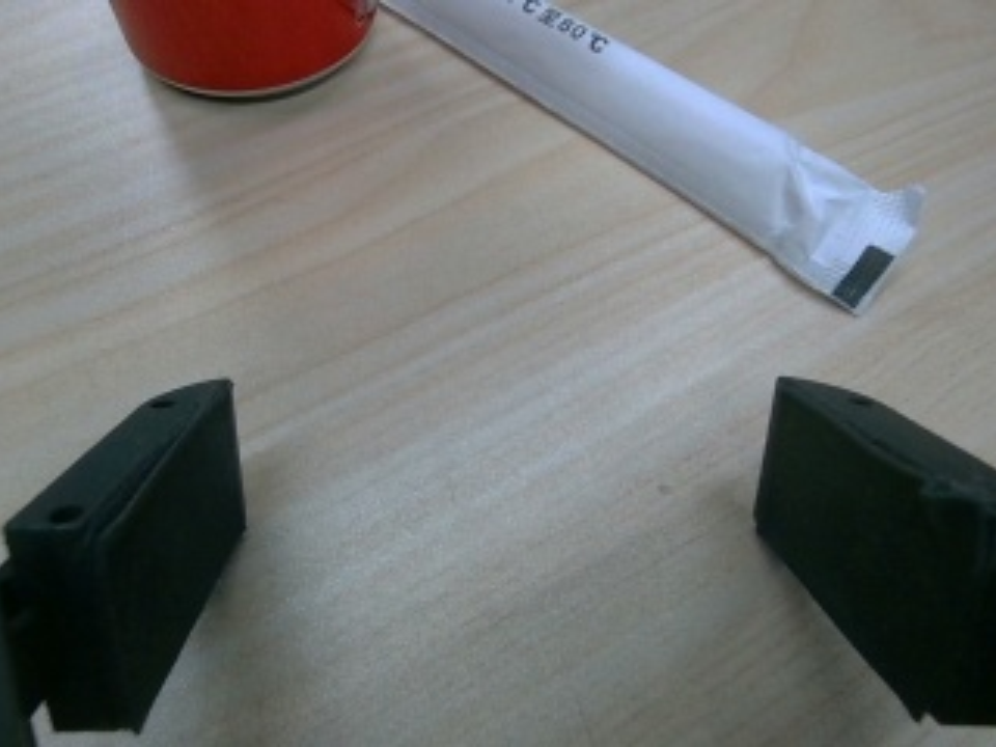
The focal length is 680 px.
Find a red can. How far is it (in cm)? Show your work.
Location: (228, 48)
Edges: (132, 48), (356, 48)
Size in pixels = 356 - 132 = 224 px
Actual size ~ 4.7 cm
Distance = focal length * actual size / size in pixels = 680 * 4.7 / 224 = 14.3 cm
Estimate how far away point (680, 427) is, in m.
0.110
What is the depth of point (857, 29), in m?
0.161
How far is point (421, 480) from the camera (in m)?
0.105
